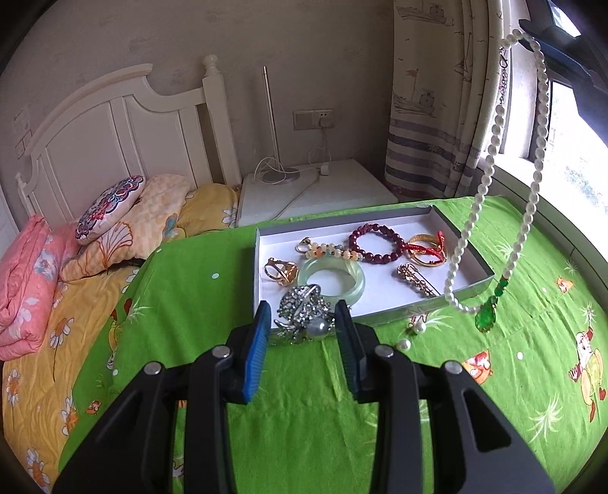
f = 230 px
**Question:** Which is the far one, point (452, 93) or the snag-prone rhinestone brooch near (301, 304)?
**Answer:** Point (452, 93).

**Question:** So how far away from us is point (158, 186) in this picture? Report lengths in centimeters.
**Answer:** 76.8 cm.

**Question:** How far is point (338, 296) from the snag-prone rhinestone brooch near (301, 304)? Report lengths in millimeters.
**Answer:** 130 mm.

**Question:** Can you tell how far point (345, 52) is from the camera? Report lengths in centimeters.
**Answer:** 69.4 cm.

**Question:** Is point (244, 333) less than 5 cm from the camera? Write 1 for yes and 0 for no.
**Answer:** 0

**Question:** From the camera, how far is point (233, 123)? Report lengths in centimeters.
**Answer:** 83.5 cm.

